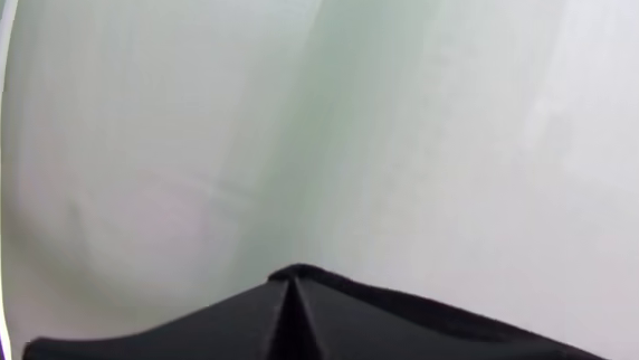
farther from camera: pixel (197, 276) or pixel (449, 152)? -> Pixel (197, 276) lies farther out.
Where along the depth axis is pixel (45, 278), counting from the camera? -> Roughly 54.9 cm from the viewpoint.
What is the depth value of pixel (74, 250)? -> Estimated at 51.6 cm.
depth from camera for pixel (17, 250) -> I'd estimate 54.8 cm.
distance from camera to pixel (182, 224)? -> Pixel (182, 224) sits about 47.0 cm away.
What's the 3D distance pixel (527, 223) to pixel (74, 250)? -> About 64.7 cm.
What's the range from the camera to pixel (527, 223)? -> Looks like 40.6 cm.
